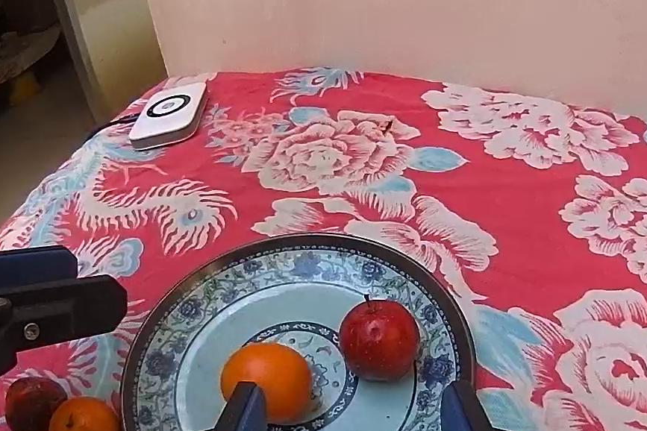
### To help a person at the camera spot the orange at [274, 367], should I tell them it's left or right of the red apple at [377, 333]?
[A] left
[B] right
[A] left

### If the orange at [274, 367] and the red apple are sorted by x with reverse=False, which ends up last, the orange at [274, 367] or the red apple?
[A] the orange
[B] the red apple
[B] the red apple

